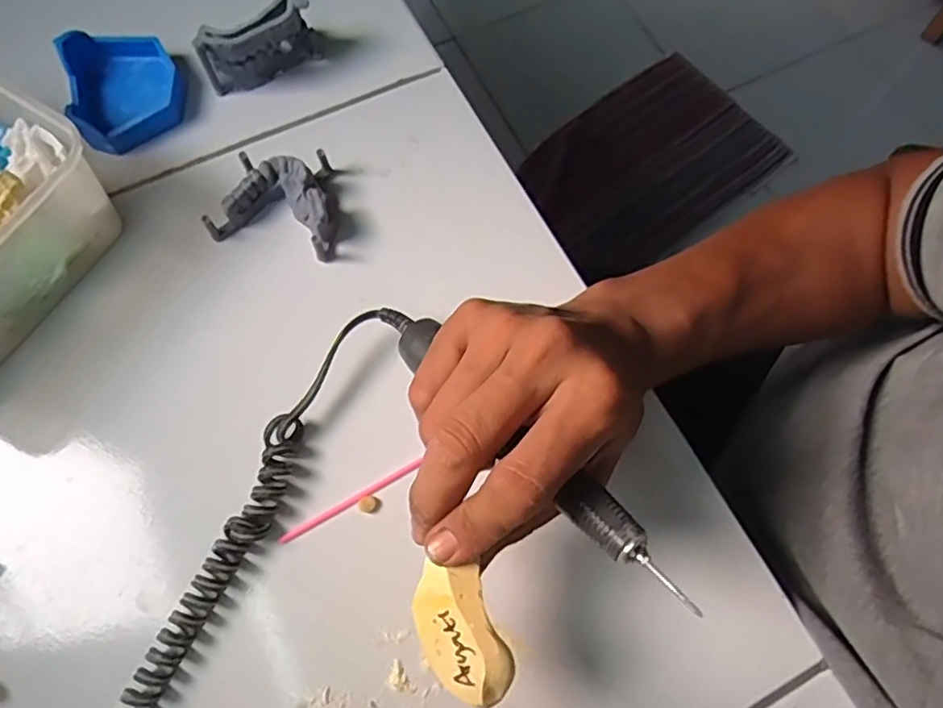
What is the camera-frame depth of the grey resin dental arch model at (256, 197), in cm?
37.1
